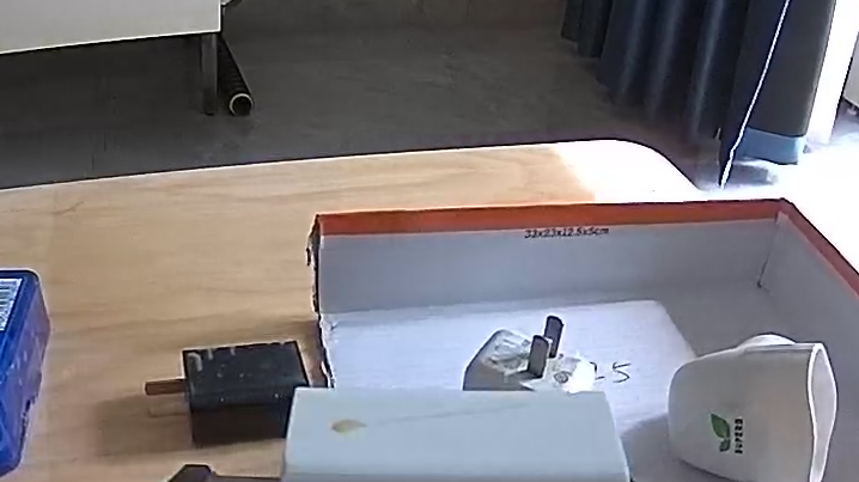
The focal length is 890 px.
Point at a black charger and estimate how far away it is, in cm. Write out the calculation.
Pixel: (245, 391)
Edge pixels: (223, 346), (232, 442)
Apparent span = sqrt((232 - 223)^2 + (442 - 346)^2) = 96 px
True span: about 3.5 cm
Distance = focal length * true span / apparent span = 890 * 3.5 / 96 = 32.4 cm
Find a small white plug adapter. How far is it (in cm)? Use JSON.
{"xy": [521, 361], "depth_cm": 28.9}
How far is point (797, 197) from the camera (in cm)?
129.8
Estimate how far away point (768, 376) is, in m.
0.275
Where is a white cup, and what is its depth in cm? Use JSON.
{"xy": [754, 427], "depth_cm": 27.7}
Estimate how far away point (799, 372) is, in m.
0.269
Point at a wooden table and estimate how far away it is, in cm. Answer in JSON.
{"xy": [120, 230], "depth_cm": 41.0}
